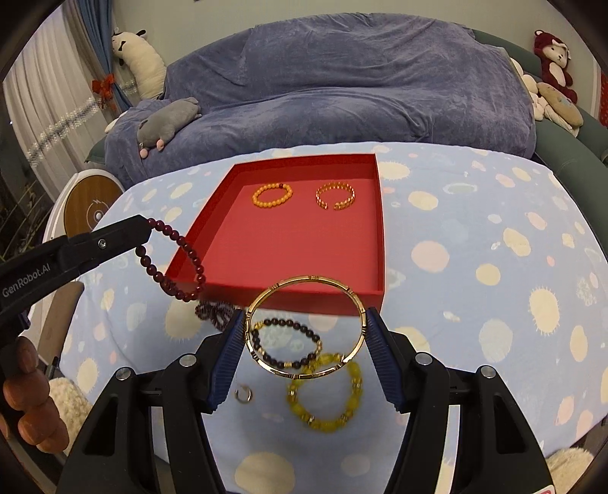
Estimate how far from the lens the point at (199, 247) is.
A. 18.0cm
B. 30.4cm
B. 30.4cm

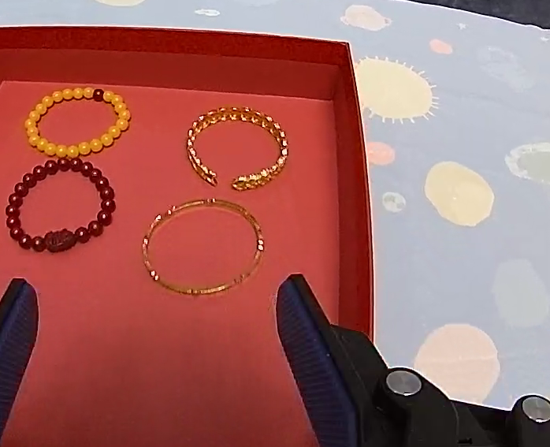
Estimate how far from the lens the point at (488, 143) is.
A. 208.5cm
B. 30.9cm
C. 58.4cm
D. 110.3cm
B. 30.9cm

